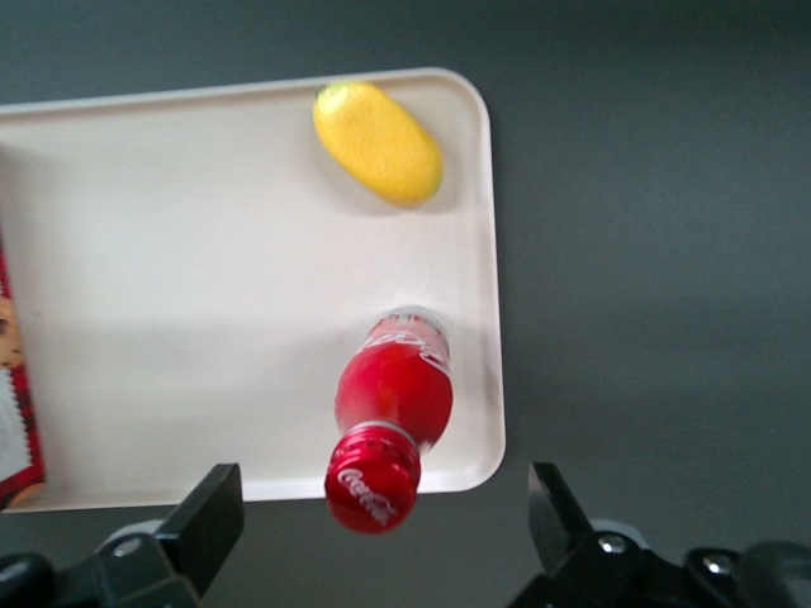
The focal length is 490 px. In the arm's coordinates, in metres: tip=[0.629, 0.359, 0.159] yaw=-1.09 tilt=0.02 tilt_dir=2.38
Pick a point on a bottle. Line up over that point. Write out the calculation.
Bottle: at (395, 392)
Spot straight below the gripper: (380, 472)
Error right in the image ≈ 0.003 m
Error up in the image ≈ 0.014 m
Image right, in the arm's axes = (cos(yaw), sin(yaw)) = (cos(-1.09), sin(-1.09)) = (0.462, -0.887)
Image up, in the arm's axes = (-sin(yaw), cos(yaw)) = (0.887, 0.462)
Move = error right × image right + error up × image up = 0.003 × (0.462, -0.887) + 0.014 × (0.887, 0.462) = (0.014, 0.004) m
Target = tip + move = (0.629, 0.359) + (0.014, 0.004) = (0.643, 0.363) m
Length of the move = √(0.014² + 0.004²) = 0.015 m
Lined up before moving (within 0.02 m)? 0.015 < 0.02, so yes
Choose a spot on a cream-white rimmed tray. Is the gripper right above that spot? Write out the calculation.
Cream-white rimmed tray: at (204, 271)
Spot straight below the gripper: (380, 472)
Error right in the image ≈ -0.127 m
Error up in the image ≈ 0.054 m
Image right, in the arm's axes = (cos(yaw), sin(yaw)) = (cos(-1.09), sin(-1.09)) = (0.462, -0.887)
Image up, in the arm's axes = (-sin(yaw), cos(yaw)) = (0.887, 0.462)
Move = error right × image right + error up × image up = -0.127 × (0.462, -0.887) + 0.054 × (0.887, 0.462) = (-0.011, 0.138) m
Target = tip + move = (0.629, 0.359) + (-0.011, 0.138) = (0.618, 0.497) m
Length of the move = √((-0.011)² + 0.138²) = 0.138 m
Lined up (within 0.02 m)? 0.138 ≥ 0.02, so no
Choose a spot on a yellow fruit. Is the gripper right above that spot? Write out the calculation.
Yellow fruit: at (368, 132)
Spot straight below the gripper: (380, 472)
Error right in the image ≈ -0.014 m
Error up in the image ≈ 0.129 m
Image right, in the arm's axes = (cos(yaw), sin(yaw)) = (cos(-1.09), sin(-1.09)) = (0.462, -0.887)
Image up, in the arm's axes = (-sin(yaw), cos(yaw)) = (0.887, 0.462)
Move = error right × image right + error up × image up = -0.014 × (0.462, -0.887) + 0.129 × (0.887, 0.462) = (0.108, 0.072) m
Target = tip + move = (0.629, 0.359) + (0.108, 0.072) = (0.737, 0.431) m
Length of the move = √(0.108² + 0.072²) = 0.130 m
Lined up (within 0.02 m)? 0.130 ≥ 0.02, so no
